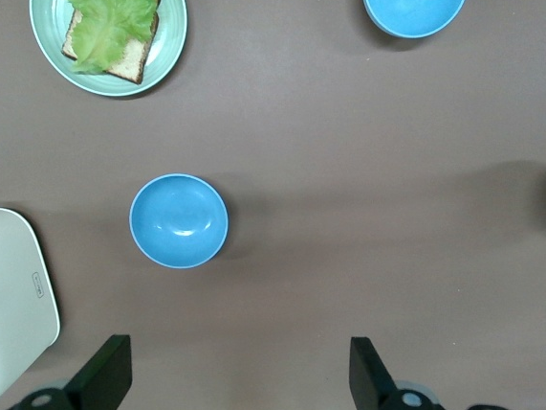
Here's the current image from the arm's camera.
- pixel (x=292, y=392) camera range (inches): 25.1
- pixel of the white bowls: No white bowls in this image.
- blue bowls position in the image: (x=179, y=221)
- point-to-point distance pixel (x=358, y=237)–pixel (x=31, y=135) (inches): 20.0
